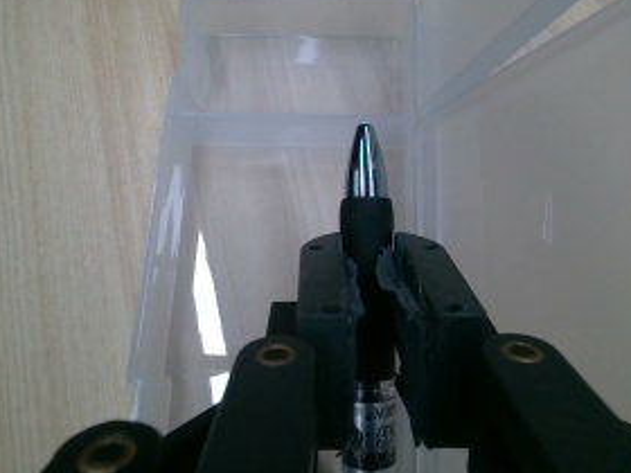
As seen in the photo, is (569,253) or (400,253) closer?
(400,253)

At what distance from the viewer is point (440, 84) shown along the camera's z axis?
0.520ft

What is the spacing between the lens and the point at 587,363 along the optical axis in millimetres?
134

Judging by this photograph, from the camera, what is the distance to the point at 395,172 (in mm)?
152

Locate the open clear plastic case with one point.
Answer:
(593, 217)

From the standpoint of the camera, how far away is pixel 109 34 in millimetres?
172

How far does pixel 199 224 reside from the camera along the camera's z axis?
0.499ft

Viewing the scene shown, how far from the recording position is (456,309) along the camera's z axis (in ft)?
0.25

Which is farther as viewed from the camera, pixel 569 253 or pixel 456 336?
pixel 569 253

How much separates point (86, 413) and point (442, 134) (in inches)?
5.31

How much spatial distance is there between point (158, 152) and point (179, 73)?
1.15 inches

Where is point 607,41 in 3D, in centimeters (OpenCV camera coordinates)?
(9.6, -6.4, 15.9)

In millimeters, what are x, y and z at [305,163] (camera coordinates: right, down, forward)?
(-3, -23, 155)

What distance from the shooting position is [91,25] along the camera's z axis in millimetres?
173

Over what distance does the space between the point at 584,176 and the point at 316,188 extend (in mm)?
82

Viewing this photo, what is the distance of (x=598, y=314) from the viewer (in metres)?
0.14

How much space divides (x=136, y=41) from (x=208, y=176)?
0.193 ft

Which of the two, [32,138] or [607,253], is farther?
[32,138]

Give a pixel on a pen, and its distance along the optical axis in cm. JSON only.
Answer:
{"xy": [368, 183], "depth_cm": 9.6}
